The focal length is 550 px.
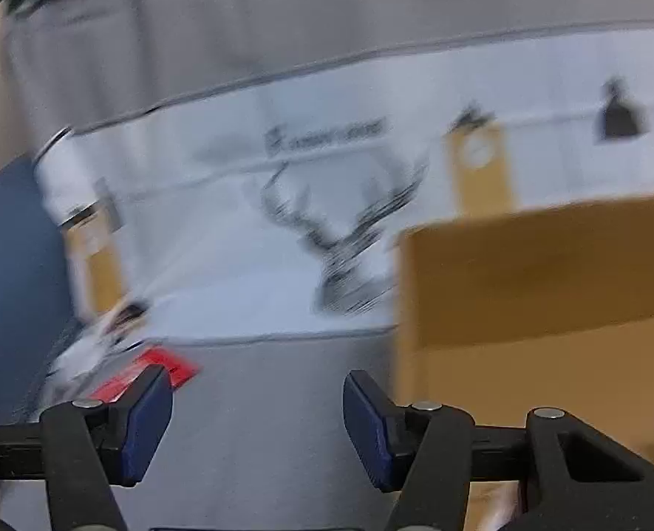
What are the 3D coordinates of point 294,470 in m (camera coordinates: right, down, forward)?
(-0.019, 0.139, 0.356)

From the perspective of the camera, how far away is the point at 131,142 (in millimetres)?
581

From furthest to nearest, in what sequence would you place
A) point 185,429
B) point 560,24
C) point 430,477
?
point 560,24, point 185,429, point 430,477

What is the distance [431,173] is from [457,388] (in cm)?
25.8

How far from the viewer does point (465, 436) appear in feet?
0.29

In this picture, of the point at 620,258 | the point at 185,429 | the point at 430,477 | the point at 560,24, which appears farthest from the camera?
the point at 560,24

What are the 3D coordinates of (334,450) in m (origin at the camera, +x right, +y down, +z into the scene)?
(0.007, 0.127, 0.367)

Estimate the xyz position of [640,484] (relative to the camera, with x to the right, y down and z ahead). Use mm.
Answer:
(47, 32, 67)

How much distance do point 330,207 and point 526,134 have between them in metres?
0.22

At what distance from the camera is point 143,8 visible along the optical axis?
0.54 metres

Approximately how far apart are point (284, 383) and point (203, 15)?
391 mm

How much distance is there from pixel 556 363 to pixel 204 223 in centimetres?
39.3

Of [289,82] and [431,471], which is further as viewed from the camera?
[289,82]

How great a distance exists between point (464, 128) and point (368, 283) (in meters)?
0.18

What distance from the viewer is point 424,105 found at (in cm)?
54.1

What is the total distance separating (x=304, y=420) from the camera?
39.6 cm

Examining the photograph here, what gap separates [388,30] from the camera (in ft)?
1.74

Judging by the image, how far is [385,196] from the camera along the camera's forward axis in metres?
0.56

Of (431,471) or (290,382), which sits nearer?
(431,471)

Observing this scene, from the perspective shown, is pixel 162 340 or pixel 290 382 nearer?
pixel 290 382

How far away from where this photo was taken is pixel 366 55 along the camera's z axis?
538 millimetres

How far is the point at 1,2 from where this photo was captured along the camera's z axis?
19.83 inches
